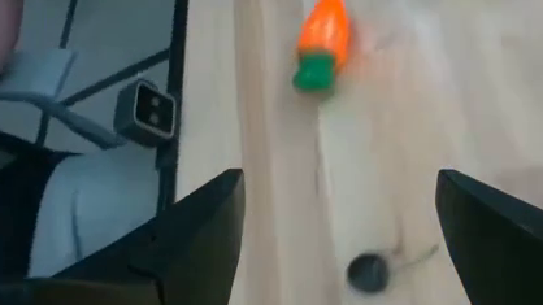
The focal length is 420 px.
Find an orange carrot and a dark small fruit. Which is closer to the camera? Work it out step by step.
Orange carrot: pixel (322, 36), depth: about 31.7 cm
Dark small fruit: pixel (366, 270), depth: about 24.6 cm
Depths: 24.6 < 31.7
Closer: dark small fruit
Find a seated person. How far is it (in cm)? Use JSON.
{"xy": [0, 205], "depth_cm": 67.4}
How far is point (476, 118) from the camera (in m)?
0.270
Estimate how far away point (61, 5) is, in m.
2.554
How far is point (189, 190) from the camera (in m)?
0.357
